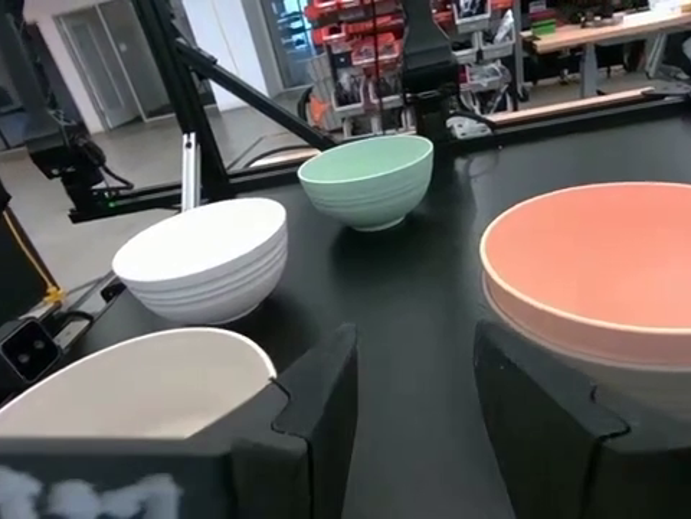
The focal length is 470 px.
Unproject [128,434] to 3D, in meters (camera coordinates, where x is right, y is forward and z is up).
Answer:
(-0.138, 0.302, -0.111)

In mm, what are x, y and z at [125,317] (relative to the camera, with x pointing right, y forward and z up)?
(-221, 480, -59)

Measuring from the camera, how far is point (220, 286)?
0.36m

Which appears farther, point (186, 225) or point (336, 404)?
point (186, 225)

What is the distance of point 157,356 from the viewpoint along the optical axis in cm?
30.2

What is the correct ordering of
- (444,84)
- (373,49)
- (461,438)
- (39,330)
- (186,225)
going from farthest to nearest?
(373,49), (444,84), (186,225), (39,330), (461,438)

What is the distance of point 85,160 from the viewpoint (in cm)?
79.8

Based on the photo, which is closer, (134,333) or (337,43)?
(134,333)

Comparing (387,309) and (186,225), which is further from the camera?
(186,225)

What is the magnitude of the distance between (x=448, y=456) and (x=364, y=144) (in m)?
0.41

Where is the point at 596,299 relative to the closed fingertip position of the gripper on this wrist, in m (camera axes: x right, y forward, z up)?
(0.142, 0.176, -0.006)

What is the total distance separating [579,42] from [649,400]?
2.50 m

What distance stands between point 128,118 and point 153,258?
17.680ft

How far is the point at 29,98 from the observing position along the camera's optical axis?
0.73 meters

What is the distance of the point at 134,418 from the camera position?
30.3 cm

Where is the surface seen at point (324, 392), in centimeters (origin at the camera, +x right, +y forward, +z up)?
(-0.3, 7.0, -2.0)

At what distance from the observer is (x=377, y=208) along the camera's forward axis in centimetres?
47.6

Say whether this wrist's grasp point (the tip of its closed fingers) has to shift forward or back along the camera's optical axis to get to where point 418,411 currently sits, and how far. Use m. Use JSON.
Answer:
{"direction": "forward", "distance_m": 0.175}

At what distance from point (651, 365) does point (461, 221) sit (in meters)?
0.34

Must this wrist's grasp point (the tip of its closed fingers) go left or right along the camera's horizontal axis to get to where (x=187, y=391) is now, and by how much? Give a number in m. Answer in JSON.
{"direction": "left", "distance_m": 0.118}

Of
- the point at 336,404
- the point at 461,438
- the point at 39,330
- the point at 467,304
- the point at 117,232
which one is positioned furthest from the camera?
the point at 117,232

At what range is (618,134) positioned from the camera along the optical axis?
61.4 centimetres

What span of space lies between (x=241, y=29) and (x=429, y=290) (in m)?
5.30

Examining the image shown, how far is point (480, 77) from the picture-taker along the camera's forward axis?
2279mm

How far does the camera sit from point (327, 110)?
2.76m

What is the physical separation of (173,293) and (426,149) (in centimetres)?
30.6

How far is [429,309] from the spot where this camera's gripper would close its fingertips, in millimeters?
270
